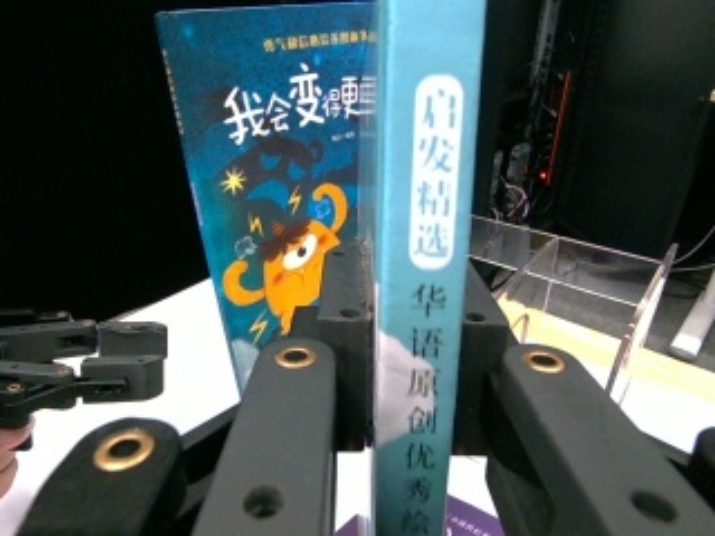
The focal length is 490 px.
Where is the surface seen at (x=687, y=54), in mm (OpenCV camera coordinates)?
(922, -597, 1359)

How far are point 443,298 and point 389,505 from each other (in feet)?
0.117

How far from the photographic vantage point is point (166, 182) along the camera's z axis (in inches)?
39.15

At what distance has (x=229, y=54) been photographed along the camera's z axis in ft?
0.940

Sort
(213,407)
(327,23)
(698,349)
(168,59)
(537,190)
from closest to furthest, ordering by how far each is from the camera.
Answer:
(168,59) < (327,23) < (213,407) < (698,349) < (537,190)

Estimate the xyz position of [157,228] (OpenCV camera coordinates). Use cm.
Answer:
(-41.6, -8.1, 100.3)

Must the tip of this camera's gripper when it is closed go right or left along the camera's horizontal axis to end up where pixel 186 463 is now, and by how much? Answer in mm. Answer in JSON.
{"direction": "left", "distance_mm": 30}

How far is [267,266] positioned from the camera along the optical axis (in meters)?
0.354

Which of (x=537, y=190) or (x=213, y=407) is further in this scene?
(x=537, y=190)

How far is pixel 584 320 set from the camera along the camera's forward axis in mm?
401

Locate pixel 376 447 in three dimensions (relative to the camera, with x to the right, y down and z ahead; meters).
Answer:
(0.003, 0.028, 0.074)

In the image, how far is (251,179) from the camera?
0.322m

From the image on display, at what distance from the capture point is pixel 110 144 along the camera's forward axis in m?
0.902

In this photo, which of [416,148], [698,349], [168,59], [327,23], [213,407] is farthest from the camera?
[698,349]

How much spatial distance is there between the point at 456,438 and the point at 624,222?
71.75 inches

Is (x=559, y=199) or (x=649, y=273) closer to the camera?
(x=649, y=273)

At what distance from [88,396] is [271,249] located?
0.156m

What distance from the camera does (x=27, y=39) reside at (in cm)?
77.0

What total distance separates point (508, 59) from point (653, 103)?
1.592 ft

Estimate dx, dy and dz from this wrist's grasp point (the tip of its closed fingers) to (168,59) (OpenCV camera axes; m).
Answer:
(-0.113, -0.123, 0.156)

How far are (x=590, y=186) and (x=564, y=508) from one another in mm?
1965

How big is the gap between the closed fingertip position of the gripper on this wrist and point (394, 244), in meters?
0.047

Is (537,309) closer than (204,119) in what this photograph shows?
No

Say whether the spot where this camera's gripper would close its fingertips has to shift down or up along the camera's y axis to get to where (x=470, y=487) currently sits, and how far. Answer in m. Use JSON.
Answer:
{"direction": "down", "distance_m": 0.144}

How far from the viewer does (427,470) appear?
0.076 metres

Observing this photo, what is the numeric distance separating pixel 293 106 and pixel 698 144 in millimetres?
1410

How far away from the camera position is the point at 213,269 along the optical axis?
0.326m
